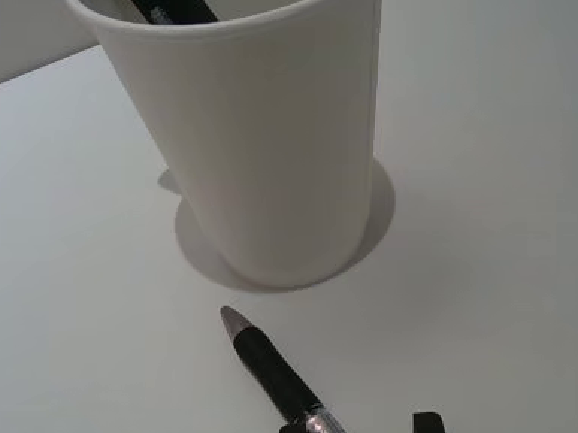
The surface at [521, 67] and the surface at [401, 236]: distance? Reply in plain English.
Straight-line distance, the surface at [521, 67] to the surface at [401, 236]: 5 inches.
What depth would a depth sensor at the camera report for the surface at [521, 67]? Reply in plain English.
Judging by eye, the surface at [521, 67] is 11 inches from the camera.
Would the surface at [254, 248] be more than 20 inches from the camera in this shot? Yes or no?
No.
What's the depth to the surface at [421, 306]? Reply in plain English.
Measured from the camera, the surface at [421, 306] is 8 inches away.
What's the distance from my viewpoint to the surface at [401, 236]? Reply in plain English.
The surface at [401, 236] appears at a camera distance of 9 inches.
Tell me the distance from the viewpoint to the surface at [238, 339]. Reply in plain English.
The range from the camera to the surface at [238, 339] is 8 inches.
